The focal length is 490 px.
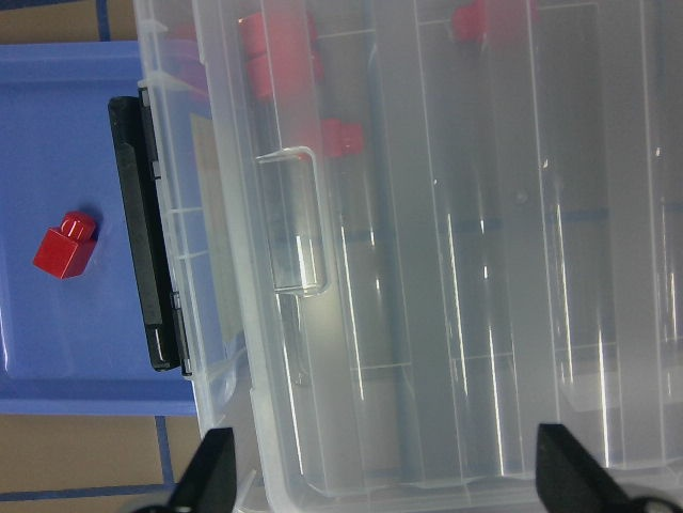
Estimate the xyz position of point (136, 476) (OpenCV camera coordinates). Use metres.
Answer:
(-0.210, 0.219, 0.499)

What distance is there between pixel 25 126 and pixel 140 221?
0.782ft

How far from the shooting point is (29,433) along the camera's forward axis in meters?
0.496

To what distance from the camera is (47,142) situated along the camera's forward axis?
45.9 centimetres

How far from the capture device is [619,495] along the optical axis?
0.109 metres

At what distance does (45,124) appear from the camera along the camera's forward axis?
0.457m

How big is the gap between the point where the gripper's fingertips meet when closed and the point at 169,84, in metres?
0.237

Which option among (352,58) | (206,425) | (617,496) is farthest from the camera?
(352,58)

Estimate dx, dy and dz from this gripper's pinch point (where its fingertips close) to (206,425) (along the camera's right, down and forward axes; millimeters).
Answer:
(-98, 46, 147)

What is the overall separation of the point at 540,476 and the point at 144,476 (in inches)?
18.34

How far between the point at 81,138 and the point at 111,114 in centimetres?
17.8

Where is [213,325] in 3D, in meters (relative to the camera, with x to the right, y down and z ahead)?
(-0.084, 0.043, 0.320)

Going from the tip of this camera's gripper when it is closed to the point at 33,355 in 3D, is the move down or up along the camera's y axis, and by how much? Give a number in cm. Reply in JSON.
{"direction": "down", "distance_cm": 3.8}

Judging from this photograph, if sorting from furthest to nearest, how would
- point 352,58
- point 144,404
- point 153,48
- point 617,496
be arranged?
point 144,404 → point 352,58 → point 153,48 → point 617,496

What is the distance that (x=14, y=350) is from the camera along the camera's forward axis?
1.594ft

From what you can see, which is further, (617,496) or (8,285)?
(8,285)

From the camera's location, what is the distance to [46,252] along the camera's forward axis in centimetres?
44.1

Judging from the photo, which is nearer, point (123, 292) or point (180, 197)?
point (180, 197)

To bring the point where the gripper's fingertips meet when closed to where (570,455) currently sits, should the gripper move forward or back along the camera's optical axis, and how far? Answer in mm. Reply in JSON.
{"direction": "back", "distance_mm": 36}

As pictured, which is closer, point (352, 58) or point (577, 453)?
point (577, 453)

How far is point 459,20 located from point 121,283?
39.2 centimetres

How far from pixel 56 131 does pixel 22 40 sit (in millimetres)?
86

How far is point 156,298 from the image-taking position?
0.323 metres

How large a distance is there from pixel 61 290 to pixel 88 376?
0.291 feet

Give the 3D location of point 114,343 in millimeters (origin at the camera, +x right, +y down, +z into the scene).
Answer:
(-223, 83, 481)

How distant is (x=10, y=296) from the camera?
0.479 meters

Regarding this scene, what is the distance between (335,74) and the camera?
0.440 meters
